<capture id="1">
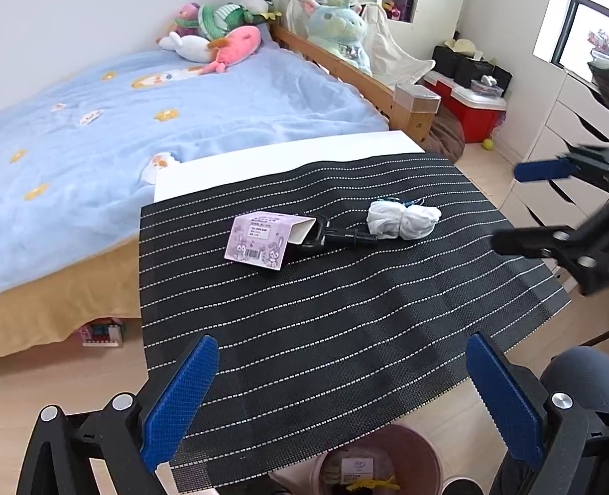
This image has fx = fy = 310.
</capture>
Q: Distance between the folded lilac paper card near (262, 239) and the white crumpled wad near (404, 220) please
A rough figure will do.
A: About 13 cm.
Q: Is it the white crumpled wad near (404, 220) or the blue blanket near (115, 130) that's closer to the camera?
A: The white crumpled wad.
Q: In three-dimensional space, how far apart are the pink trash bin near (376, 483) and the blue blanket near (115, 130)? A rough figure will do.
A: About 99 cm.
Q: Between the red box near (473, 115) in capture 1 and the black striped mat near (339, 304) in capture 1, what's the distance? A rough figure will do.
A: About 154 cm.
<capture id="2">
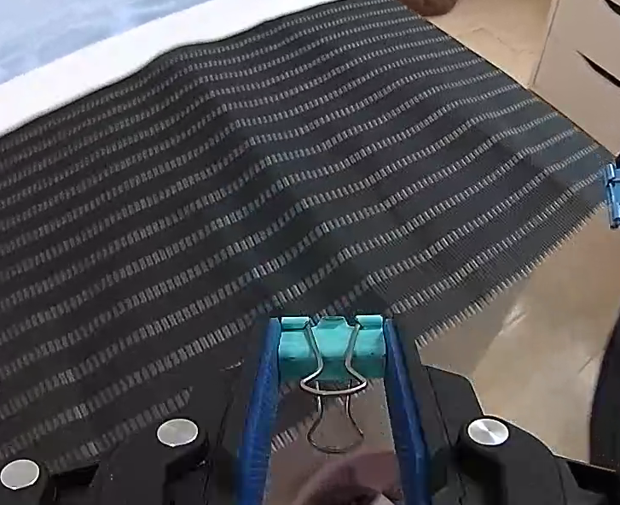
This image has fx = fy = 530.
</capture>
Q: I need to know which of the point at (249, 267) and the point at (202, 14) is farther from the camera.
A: The point at (202, 14).
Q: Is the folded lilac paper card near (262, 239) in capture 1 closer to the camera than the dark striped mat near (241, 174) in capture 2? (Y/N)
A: Y.
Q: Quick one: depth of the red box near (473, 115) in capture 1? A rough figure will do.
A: About 131 cm.
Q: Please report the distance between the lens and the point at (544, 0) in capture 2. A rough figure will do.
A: About 142 cm.
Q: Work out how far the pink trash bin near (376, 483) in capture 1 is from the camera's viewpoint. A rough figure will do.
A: About 47 cm.
